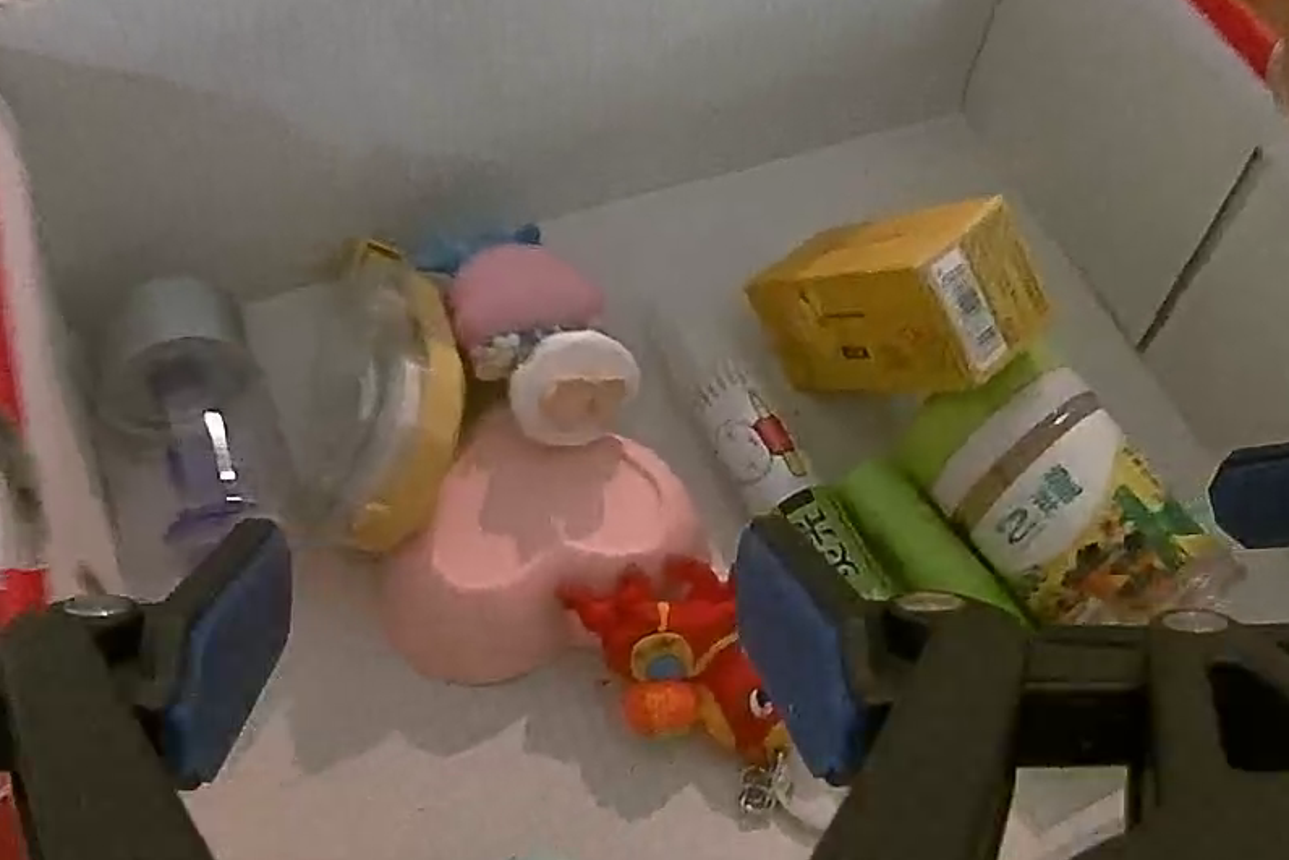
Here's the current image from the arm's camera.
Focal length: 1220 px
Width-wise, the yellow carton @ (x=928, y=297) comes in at 4.0 cm.
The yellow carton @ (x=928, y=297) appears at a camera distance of 23.8 cm.
